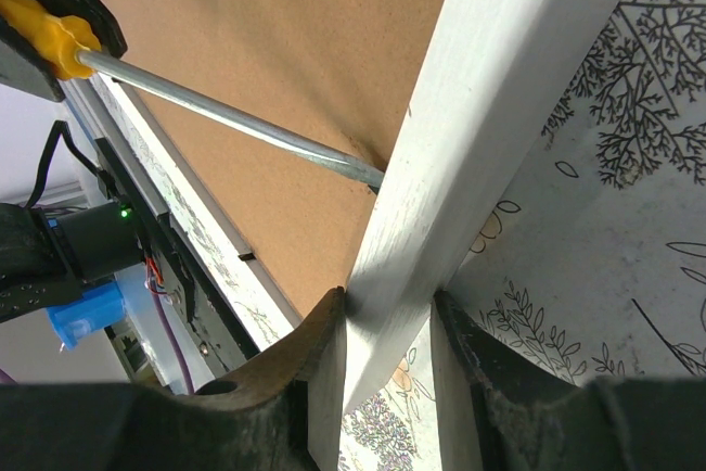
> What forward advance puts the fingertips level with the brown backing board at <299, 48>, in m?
0.03 metres forward.
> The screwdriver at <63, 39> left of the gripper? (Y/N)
Y.
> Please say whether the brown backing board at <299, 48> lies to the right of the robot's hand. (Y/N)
N.
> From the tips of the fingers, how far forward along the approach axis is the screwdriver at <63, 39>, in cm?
Still 4 centimetres.
